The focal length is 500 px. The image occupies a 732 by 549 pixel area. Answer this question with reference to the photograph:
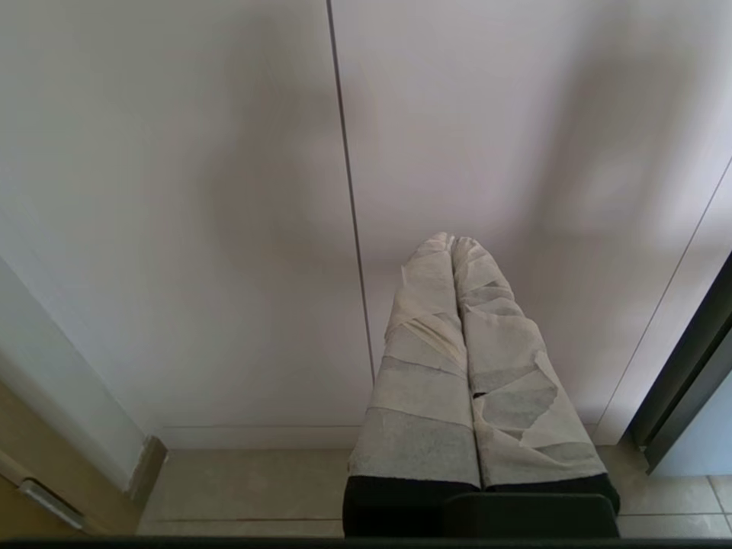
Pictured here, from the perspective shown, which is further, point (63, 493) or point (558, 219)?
point (63, 493)

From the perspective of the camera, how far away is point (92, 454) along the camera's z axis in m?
0.881

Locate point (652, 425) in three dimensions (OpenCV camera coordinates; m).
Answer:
(0.570, 0.302, 0.942)

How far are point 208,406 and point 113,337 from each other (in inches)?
9.47

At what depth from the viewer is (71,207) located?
63.2cm

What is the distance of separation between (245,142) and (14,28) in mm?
220

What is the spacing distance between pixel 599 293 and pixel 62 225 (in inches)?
28.83

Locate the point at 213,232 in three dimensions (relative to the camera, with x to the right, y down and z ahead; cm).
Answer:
(-19.4, -5.4, 65.9)

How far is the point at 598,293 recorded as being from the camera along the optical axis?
0.716 m

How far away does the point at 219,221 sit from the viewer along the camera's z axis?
2.114 feet

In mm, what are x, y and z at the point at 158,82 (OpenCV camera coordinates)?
(-207, -192, 518)

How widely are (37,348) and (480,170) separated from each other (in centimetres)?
66.4

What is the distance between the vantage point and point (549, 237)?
644 mm

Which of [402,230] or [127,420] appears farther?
[127,420]

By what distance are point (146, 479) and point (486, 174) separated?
0.934m

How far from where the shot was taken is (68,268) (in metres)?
0.704

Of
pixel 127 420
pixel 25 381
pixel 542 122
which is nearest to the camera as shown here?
pixel 542 122

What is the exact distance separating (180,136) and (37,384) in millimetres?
447

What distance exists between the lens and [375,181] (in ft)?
1.950

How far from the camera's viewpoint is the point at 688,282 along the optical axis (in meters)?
0.693

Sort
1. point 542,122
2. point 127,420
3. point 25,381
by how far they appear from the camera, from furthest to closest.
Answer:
point 127,420 > point 25,381 > point 542,122

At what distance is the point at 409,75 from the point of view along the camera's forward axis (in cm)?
50.2

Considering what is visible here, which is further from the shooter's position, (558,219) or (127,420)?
(127,420)
